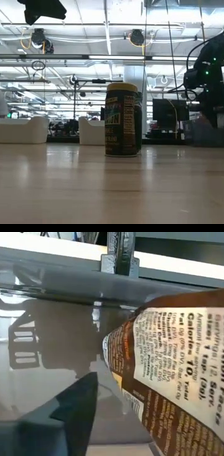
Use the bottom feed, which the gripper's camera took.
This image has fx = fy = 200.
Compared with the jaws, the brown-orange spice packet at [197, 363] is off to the right.
